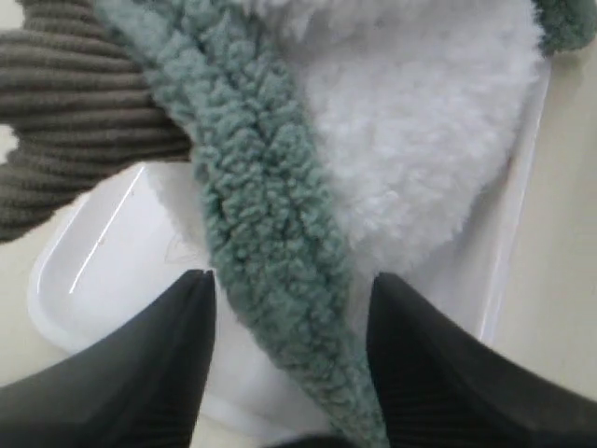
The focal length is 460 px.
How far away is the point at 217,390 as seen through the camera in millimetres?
182

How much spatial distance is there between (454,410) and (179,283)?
0.06m

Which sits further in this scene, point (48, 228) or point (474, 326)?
point (48, 228)

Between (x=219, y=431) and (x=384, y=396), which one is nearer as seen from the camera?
(x=384, y=396)

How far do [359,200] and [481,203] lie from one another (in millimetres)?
103

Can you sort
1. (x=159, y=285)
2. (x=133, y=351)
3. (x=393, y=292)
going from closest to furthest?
1. (x=133, y=351)
2. (x=393, y=292)
3. (x=159, y=285)

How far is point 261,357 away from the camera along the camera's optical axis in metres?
0.18

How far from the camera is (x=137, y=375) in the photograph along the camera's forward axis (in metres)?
0.07

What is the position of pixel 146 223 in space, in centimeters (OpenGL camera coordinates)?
(-7.3, -1.0, -22.4)

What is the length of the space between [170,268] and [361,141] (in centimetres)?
13.0

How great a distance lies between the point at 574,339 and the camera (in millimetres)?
168

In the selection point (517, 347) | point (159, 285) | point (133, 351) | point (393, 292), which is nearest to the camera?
point (133, 351)

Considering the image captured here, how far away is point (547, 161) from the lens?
203 mm

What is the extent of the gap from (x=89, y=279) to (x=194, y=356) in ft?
0.45

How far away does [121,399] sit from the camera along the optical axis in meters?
0.06

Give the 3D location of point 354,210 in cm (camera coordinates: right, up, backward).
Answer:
(1.4, -0.2, -11.4)

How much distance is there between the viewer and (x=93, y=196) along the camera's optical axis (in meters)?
0.24

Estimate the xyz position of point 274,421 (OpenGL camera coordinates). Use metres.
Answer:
(-0.008, -0.082, -0.174)

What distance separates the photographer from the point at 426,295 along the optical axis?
0.605 ft

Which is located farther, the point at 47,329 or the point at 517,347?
the point at 47,329

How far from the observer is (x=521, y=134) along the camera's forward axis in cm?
20.9

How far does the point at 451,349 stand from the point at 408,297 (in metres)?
0.02

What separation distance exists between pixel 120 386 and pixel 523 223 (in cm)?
17.6
